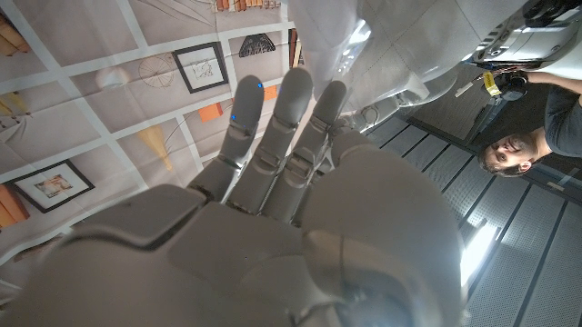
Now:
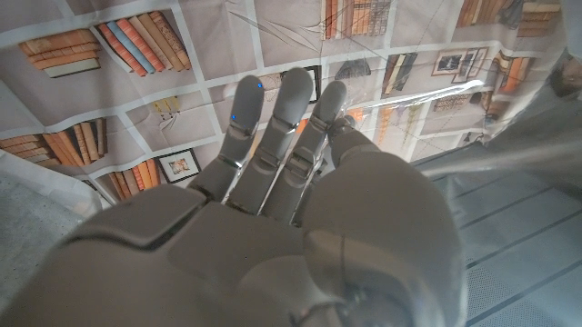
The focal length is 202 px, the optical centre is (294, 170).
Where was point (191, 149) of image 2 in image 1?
[67, 160]
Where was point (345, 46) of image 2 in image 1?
[241, 20]
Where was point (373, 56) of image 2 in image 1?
[273, 31]
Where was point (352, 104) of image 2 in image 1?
[263, 81]
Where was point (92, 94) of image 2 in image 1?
out of view
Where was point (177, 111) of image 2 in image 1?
[26, 112]
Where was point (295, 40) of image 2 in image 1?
[180, 12]
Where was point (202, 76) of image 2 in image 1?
[54, 61]
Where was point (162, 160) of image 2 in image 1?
[21, 183]
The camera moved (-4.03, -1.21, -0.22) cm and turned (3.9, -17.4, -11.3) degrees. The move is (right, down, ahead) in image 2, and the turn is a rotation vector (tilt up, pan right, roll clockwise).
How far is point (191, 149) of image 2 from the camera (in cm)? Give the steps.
Match in image 1: (67, 160)
Lens distortion: small
With the camera's turn undone = (67, 160) rotated by (-3.9, 17.4, 11.3) degrees = (177, 145)
Parallax in x = 177 - 191 = -14 px
Pixels from centre = 177 - 294 = -117 px
Depth = (focal length * move right - pixels from centre * move ahead) / parallax = (202 * (-4.03) - (-117) * (-0.22)) / (-14) = (-814.06 - 25.74) / (-14) = -839.8 / (-14) = 60.0 cm
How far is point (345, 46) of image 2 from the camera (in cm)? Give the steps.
Match in image 1: (241, 20)
Lens distortion: small, but non-square pixels can throw off triangulation
Depth by eye ~ 54.0 cm
